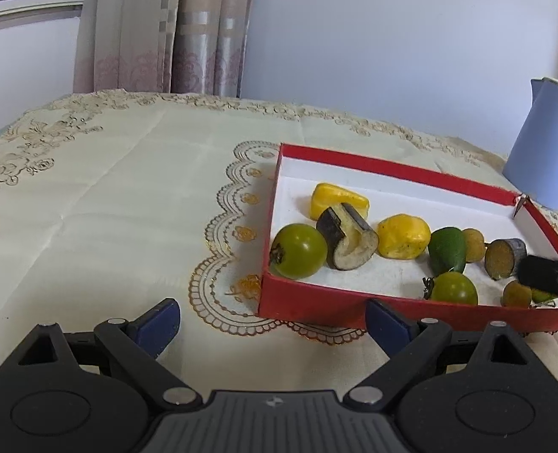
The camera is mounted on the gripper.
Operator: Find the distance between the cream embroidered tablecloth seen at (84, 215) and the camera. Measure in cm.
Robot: 21.9 cm.
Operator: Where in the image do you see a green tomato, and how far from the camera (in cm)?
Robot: (300, 250), 18.6 cm
